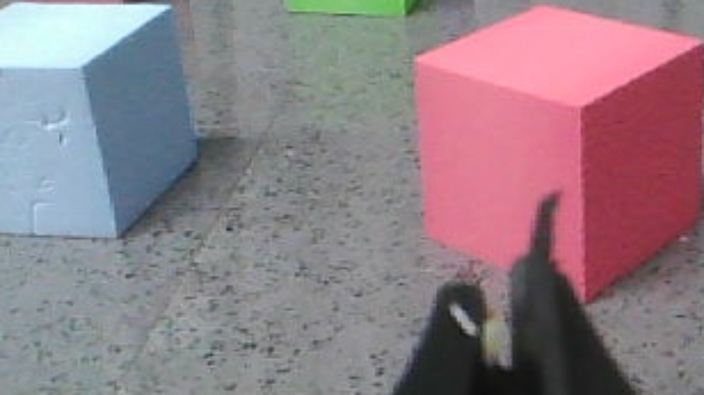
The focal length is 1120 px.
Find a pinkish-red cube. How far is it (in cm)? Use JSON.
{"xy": [561, 142], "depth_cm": 29.1}
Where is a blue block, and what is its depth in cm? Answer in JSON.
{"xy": [56, 117], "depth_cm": 34.5}
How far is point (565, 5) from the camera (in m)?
0.55
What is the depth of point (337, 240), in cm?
34.7
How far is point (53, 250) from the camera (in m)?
0.35
